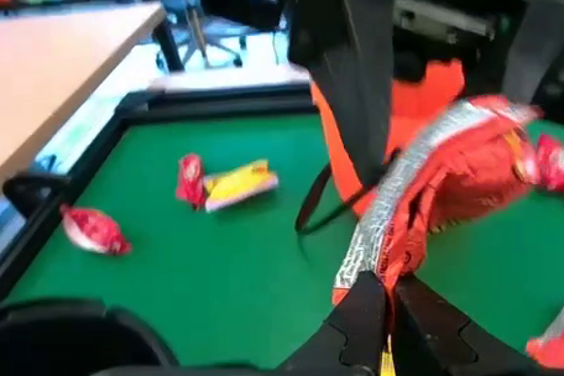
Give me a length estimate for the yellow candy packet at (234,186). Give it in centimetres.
7.4 centimetres
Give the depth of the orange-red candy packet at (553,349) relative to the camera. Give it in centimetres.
27.3 centimetres
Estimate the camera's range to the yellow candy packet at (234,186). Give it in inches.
16.8 inches
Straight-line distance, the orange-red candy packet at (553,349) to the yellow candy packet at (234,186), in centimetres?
32.4 centimetres
